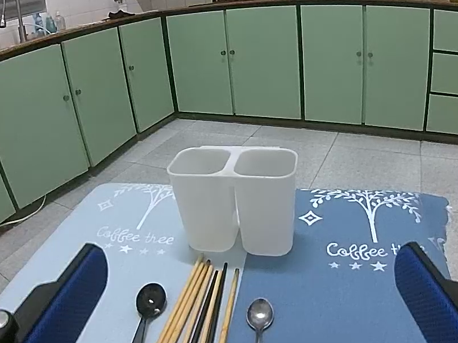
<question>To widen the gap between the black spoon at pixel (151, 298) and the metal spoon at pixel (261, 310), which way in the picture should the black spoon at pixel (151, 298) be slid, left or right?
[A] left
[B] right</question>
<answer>[A]</answer>
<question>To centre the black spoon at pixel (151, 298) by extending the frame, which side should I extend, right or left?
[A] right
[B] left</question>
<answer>[B]</answer>
